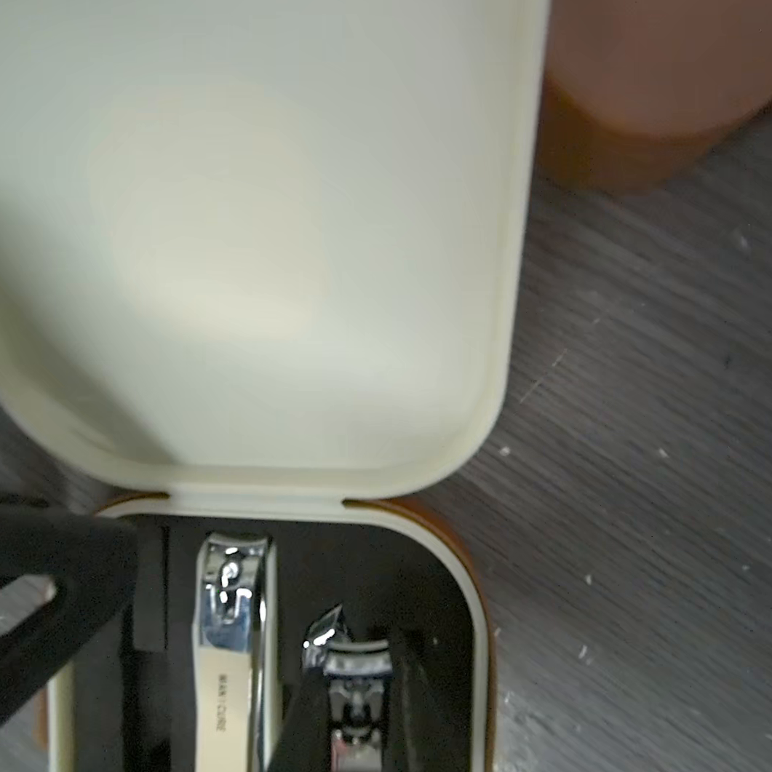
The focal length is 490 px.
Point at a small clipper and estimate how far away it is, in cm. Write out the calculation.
Location: (234, 615)
Endpoints: (195, 687), (270, 687)
Size in the image = 270 − 195 = 75 px
Real size ≈ 1.8 cm
Depth = focal length × real size / size in the image = 490 × 1.8 / 75 = 11.8 cm
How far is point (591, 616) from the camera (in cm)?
12.2
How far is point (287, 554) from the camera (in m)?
0.113
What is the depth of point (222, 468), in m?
0.110
